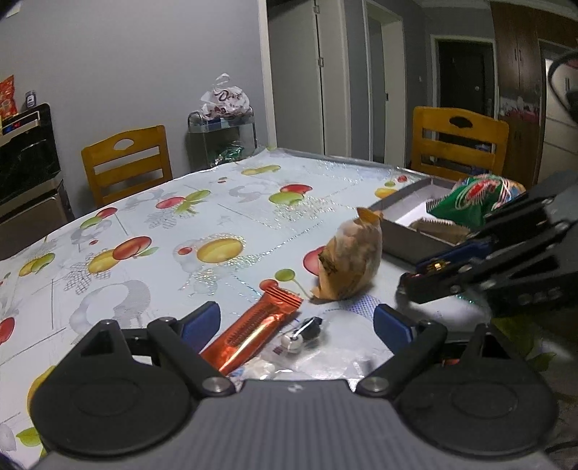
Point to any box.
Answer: [401, 239]
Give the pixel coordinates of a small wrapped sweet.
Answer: [302, 334]
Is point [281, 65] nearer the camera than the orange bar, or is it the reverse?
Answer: orange bar
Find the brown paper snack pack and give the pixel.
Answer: [352, 264]
